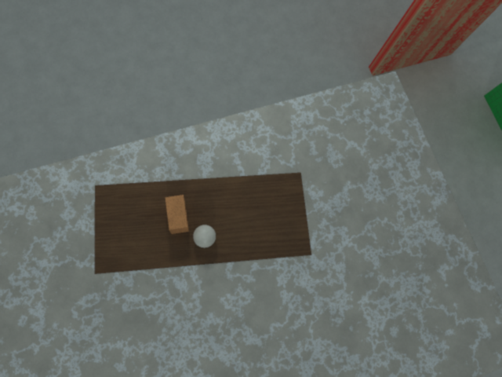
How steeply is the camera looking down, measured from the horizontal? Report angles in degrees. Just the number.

74

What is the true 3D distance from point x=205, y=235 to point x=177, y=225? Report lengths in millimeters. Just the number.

71

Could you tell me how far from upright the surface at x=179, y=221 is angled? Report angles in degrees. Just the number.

90

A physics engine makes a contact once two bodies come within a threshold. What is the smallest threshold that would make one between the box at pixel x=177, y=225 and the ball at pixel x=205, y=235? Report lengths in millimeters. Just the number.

16

